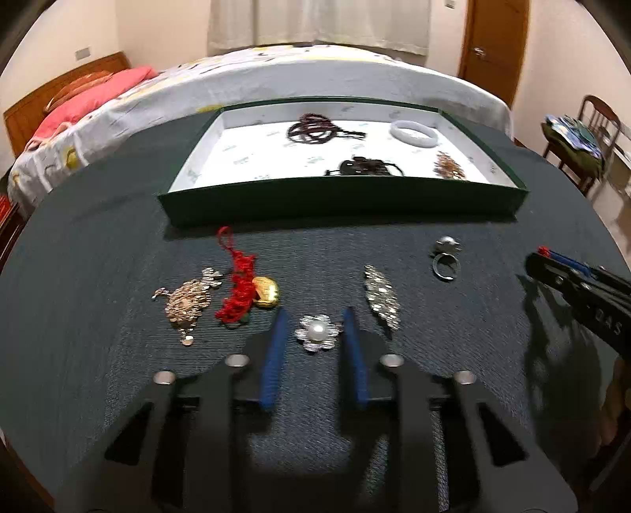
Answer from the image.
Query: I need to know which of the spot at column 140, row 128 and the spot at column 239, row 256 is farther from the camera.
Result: spot at column 140, row 128
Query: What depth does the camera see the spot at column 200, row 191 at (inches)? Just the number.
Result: 5.8
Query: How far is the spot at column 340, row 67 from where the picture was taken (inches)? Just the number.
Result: 16.6
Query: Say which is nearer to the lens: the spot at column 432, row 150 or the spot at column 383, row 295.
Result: spot at column 383, row 295
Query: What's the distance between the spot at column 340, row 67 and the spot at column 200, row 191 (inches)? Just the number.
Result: 19.0
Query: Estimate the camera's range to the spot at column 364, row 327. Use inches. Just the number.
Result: 5.0
